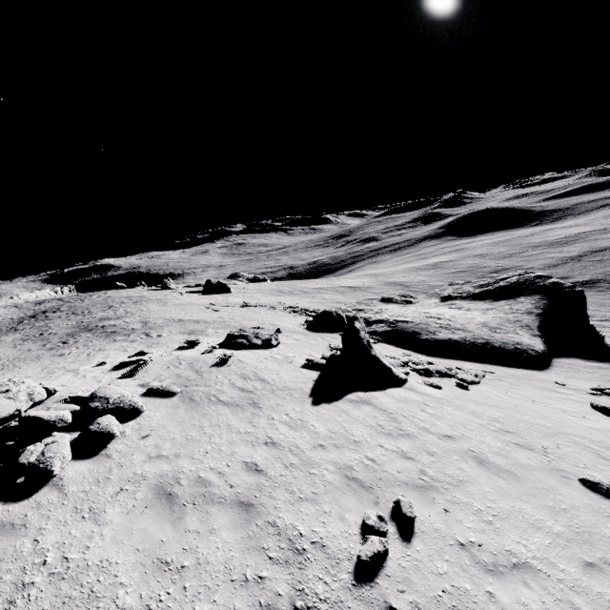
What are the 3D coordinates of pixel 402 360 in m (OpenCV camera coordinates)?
(5.82, 3.32, 18.16)

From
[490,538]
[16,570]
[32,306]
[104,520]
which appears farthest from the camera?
[32,306]

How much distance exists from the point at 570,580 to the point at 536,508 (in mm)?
1785

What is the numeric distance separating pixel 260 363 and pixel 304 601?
9931 millimetres

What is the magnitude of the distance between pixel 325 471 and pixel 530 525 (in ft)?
15.2

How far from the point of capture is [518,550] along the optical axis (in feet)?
20.1

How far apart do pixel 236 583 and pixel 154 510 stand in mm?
2321

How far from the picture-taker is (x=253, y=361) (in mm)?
14555

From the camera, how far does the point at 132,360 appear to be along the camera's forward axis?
15383 millimetres

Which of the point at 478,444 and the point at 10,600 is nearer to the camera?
the point at 10,600

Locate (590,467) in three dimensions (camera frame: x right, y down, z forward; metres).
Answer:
(8.45, 4.81, 9.02)

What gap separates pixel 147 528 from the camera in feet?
19.1

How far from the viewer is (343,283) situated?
66.9 metres

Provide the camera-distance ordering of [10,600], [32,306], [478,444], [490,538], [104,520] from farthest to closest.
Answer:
1. [32,306]
2. [478,444]
3. [490,538]
4. [104,520]
5. [10,600]

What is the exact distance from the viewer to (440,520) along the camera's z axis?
264 inches

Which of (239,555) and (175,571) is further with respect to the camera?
(239,555)

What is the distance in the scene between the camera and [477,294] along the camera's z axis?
37844 mm

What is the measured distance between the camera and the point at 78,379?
12328 millimetres

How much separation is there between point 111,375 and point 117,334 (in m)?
15.2

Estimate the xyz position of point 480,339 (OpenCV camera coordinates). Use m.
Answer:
(13.59, 2.69, 23.56)

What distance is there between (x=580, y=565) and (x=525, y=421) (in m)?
6.61

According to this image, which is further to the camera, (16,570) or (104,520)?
(104,520)

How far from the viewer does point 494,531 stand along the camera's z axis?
6535mm
